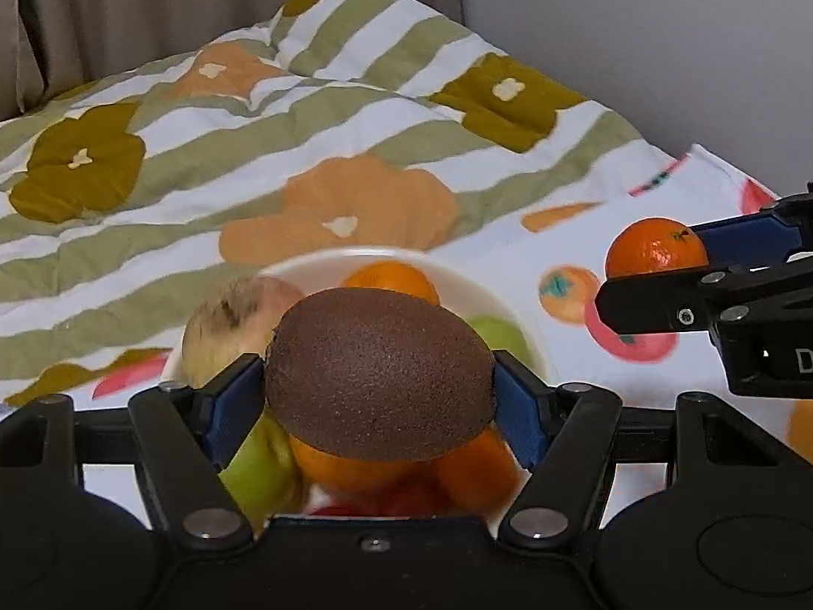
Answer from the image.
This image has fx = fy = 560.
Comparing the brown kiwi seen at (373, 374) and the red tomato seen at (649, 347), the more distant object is the red tomato.
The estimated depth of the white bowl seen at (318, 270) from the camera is 32.7 cm.
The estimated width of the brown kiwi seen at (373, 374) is 5.8 cm.
